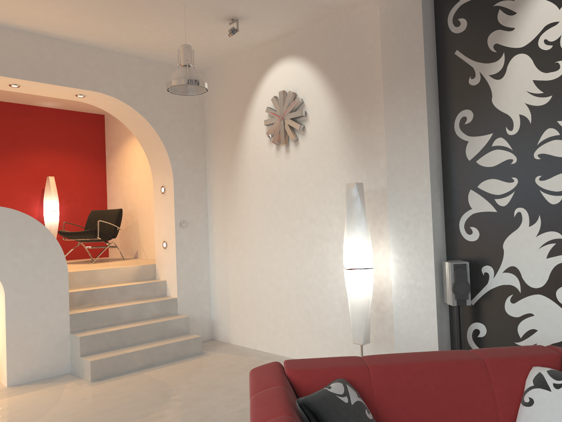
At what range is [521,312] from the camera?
356cm

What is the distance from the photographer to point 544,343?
344 centimetres

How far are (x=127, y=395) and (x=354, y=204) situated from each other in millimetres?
2599

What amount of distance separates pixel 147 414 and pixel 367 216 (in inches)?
99.0

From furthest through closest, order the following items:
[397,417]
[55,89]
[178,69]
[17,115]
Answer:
[17,115], [55,89], [178,69], [397,417]

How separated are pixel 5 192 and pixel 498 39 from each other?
7.02 metres

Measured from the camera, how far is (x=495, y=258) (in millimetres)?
3689

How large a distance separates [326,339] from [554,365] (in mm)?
2673

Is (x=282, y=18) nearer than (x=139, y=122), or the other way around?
(x=282, y=18)

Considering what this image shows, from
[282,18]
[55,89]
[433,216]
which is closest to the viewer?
[433,216]

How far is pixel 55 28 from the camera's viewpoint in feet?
16.0

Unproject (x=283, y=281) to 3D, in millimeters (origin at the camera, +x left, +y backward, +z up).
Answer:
(-27, -5355, -770)

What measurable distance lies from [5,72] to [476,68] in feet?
14.2

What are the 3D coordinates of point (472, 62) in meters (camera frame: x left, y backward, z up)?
(-1.50, -3.80, 1.16)

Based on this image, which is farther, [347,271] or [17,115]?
[17,115]

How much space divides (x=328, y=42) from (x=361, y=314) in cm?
266

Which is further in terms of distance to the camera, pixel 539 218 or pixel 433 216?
pixel 433 216

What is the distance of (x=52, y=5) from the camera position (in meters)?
4.39

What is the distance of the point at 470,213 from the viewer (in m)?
3.82

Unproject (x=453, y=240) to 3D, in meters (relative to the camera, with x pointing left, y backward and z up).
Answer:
(-1.39, -3.93, -0.24)

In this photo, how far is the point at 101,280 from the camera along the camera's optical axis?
5853 millimetres

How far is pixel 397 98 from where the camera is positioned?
13.3ft

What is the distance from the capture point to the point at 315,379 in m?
2.37
